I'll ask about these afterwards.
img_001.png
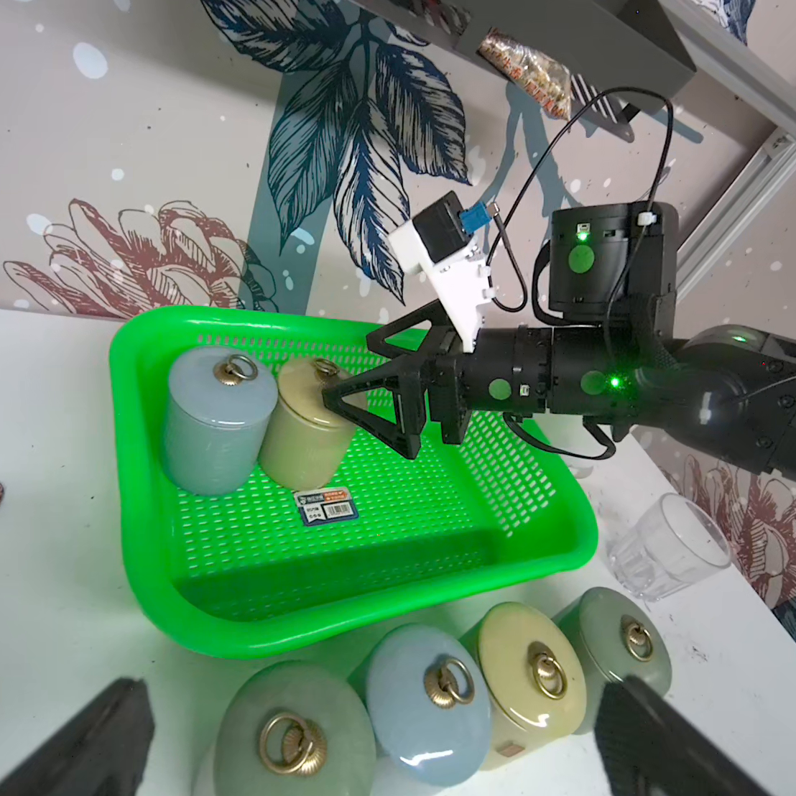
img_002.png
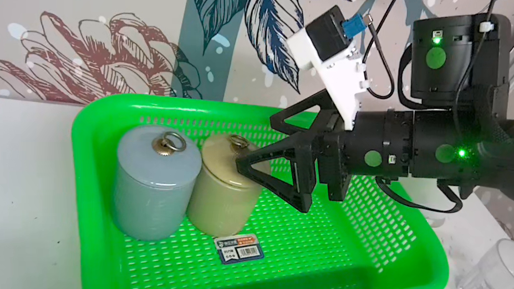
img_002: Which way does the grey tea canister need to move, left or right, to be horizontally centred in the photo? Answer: right
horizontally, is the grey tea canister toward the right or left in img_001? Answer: left
